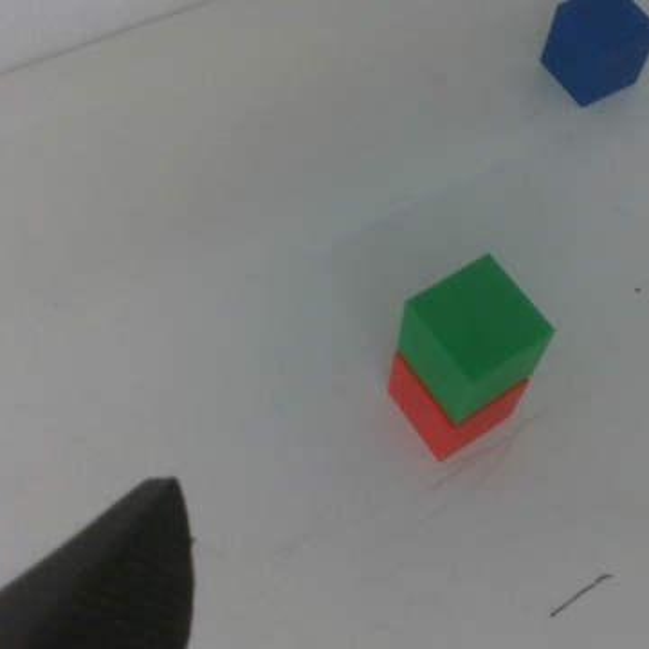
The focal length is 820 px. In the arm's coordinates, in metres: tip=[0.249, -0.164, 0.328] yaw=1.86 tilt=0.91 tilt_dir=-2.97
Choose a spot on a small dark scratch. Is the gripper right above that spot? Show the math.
Small dark scratch: pixel (579, 594)
Going straight down, the gripper lands: below the picture
Error right in the picture ≈ 0.111 m
Error up in the picture ≈ 0.058 m
Picture right, in the arm's axes = (cos(yaw), sin(yaw)) = (cos(1.86), sin(1.86)) = (-0.285, 0.958)
Picture up, in the arm's axes = (-sin(yaw), cos(yaw)) = (-0.958, -0.285)
Move = error right * picture right + error up * picture up = 0.111 * (-0.285, 0.958) + 0.058 * (-0.958, -0.285) = (-0.087, 0.090) m
New position = tip + move = (0.249, -0.164) + (-0.087, 0.090) = (0.162, -0.074) m
Distance to move = sqrt((-0.087)^2 + 0.090^2) = 0.125 m
Lined up (within 0.02 m)? 0.125 >= 0.02, so no
